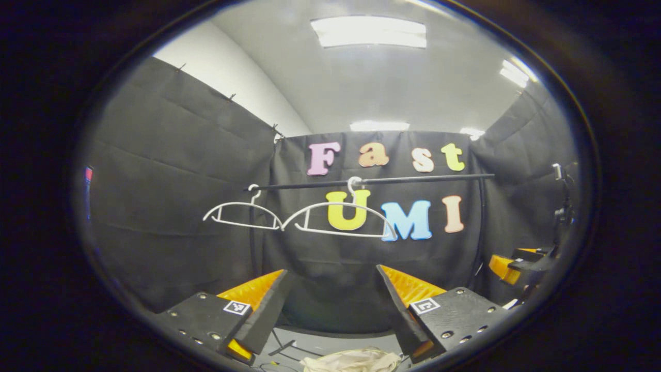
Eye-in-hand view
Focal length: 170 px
- Who's closer to the camera, pixel (192,202) or pixel (420,145)?
- It looks like pixel (192,202) is nearer.
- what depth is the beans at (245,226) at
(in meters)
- I can't see the beans here.
- Locate the rail and estimate the distance from the camera (meters).
- (413,180), 0.484 meters
- how far away is pixel (412,238) from the camera in this shot
(in meters)
- Roughly 1.012 meters from the viewpoint.
